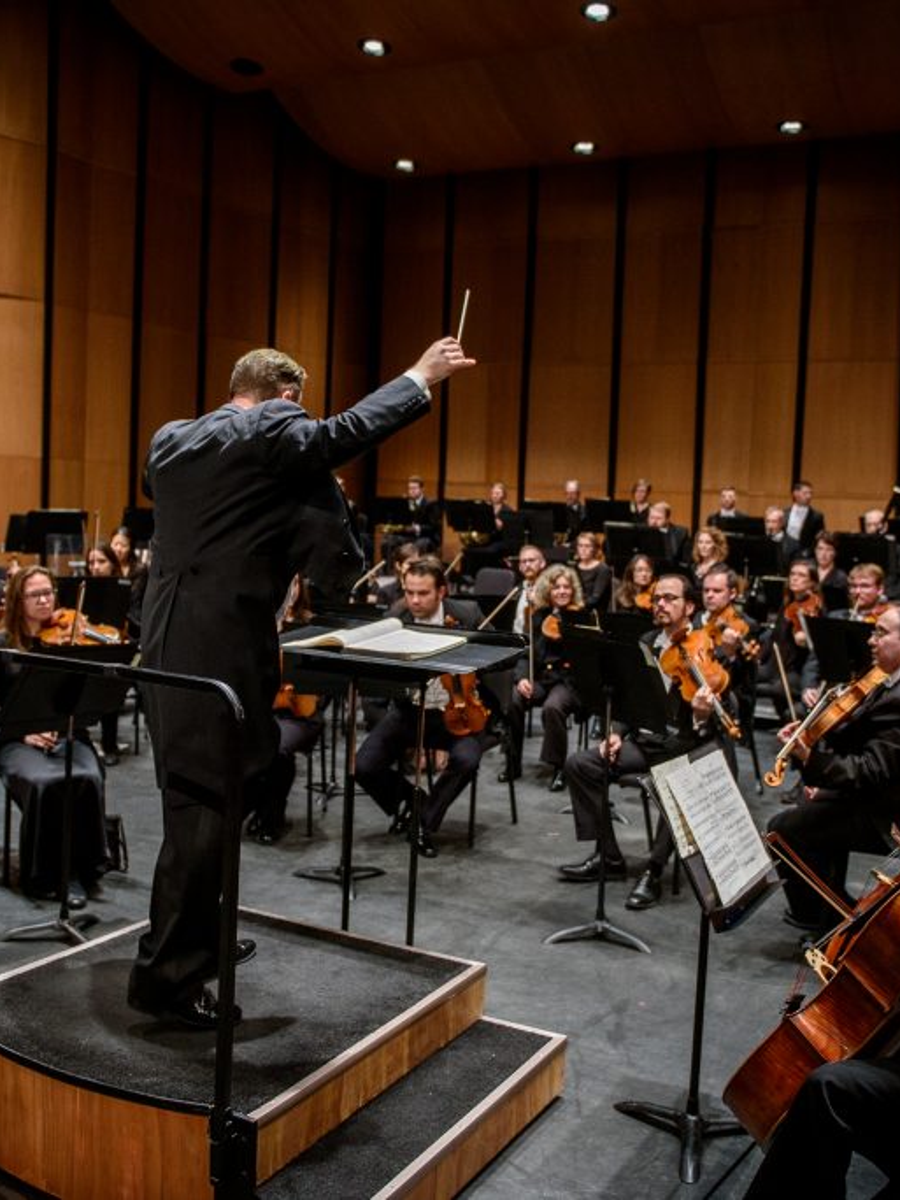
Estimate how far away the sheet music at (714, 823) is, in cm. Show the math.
Opposite edges: (679, 756), (750, 911)
True size ≈ 39.6 cm
Apparent size = √((750 - 679)² + (911 - 756)²) = 170 px
Focal length ≈ 1220 px
Distance = focal length × true size / apparent size = 1220 × 39.6 / 170 = 284.2 cm
